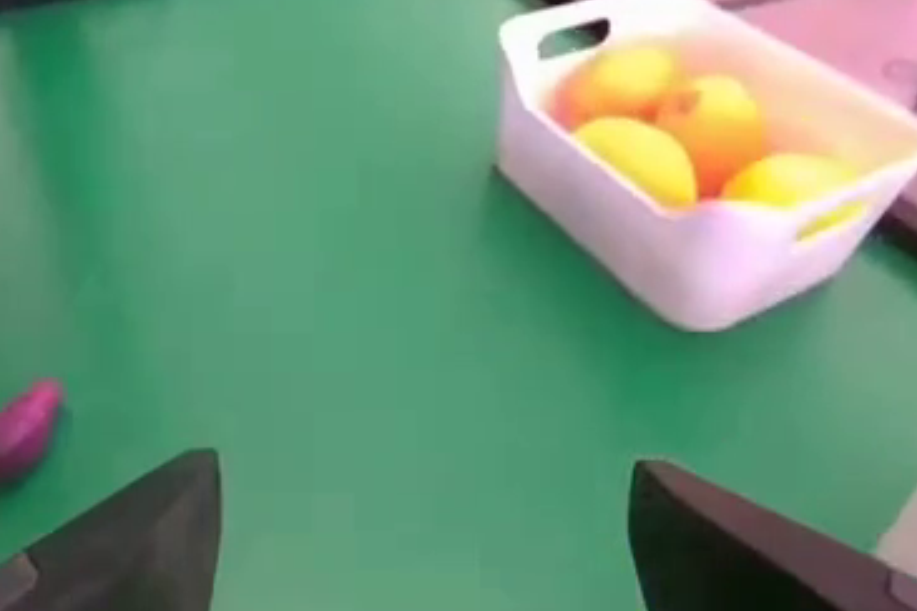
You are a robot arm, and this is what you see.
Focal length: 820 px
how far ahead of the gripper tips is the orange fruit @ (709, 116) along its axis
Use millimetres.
343 millimeters
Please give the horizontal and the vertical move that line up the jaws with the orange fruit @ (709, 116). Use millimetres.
right 172 millimeters; up 19 millimeters
